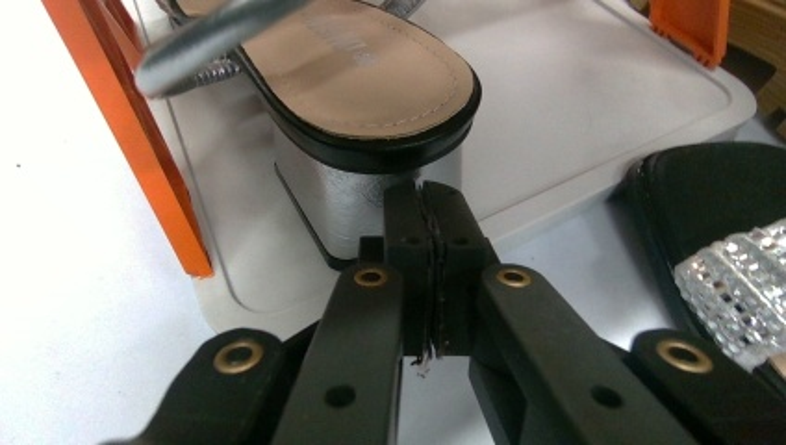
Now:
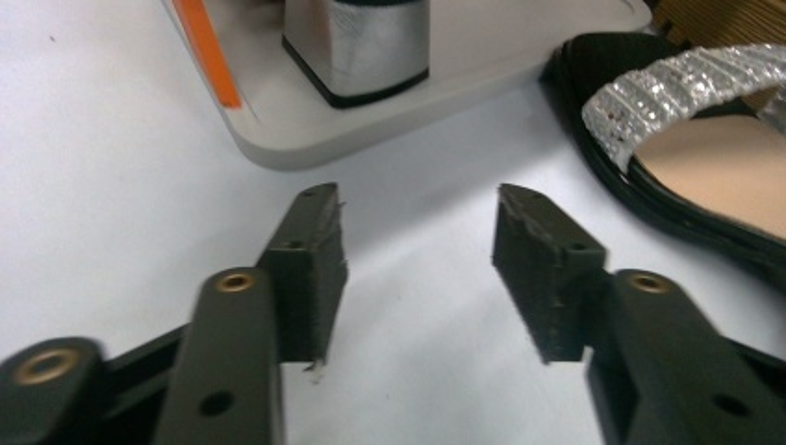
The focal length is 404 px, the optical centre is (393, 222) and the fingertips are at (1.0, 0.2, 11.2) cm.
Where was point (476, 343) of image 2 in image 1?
out of view
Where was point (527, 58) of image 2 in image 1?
[593, 178]
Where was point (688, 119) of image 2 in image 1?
out of view
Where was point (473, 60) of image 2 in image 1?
[520, 183]
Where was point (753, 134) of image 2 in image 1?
out of view
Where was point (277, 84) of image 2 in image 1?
[264, 231]
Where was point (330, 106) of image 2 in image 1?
[328, 266]
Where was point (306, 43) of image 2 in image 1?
[300, 190]
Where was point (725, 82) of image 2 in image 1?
out of view
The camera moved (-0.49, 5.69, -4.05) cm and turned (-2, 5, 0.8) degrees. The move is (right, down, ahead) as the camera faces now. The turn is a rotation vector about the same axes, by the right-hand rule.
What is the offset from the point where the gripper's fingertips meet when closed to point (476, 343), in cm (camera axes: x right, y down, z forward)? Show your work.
Match in image 1: out of view, so can't triangulate
Estimated depth ≈ 13.1 cm
Right of the camera = (x - centre x) · depth / focal length = (476 - 393) · 13.1 / 404 = 2.7 cm
Down from the camera = (y - centre y) · depth / focal length = (343 - 222) · 13.1 / 404 = 3.9 cm
From the fingertips = (right, down, depth) - fingertips = (2.7, 3.9, 13.1) - (1.0, 0.2, 11.2) = (1.7, 3.7, 1.9) cm
If I closed now, would that point be between the fingertips? no
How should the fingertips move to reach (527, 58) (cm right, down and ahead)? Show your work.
Match in image 1: (593, 178)
Lens distortion: small
With the camera's turn undone = (593, 178) rotated by (2, -5, -0.8) degrees = (551, 163)
Parallax in y = 163 - 58 = 105 px
Pixels from centre = 163 - 222 = -59 px
Depth = (focal length · move down - pixels from centre · move ahead) / parallax = (404 · 5.69 - (-59) · (-4.05)) / 105 = (2298.76 - 238.95) / 105 = 2059.81 / 105 = 19.6 cm
Right of the camera = (x - centre x) · depth / focal length = (527 - 393) · 19.6 / 404 = 6.5 cm
Down from the camera = (y - centre y) · depth / focal length = (58 - 222) · 19.6 / 404 = -8.0 cm
From the fingertips = (right, down, depth) - fingertips = (6.5, -8.0, 19.6) - (1.0, 0.2, 11.2) = (5.5, -8.2, 8.4) cm
If I closed now, would that point be between the fingertips? no
